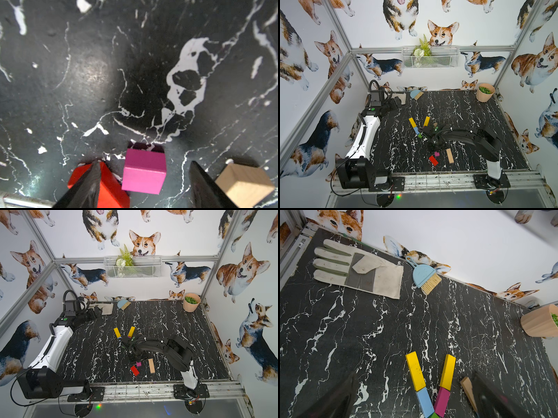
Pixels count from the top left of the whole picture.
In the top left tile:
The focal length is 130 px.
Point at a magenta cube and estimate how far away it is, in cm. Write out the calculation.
Pixel: (144, 171)
Endpoints: (123, 168), (166, 174)
Span in pixels = √((166 − 123)² + (174 − 168)²) = 43 px
True span ≈ 3.0 cm
Distance from the camera = focal length × true span / span in pixels = 130 × 3.0 / 43 = 9.1 cm
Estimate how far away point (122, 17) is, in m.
0.060
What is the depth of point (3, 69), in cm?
7.5
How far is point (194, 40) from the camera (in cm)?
6.4
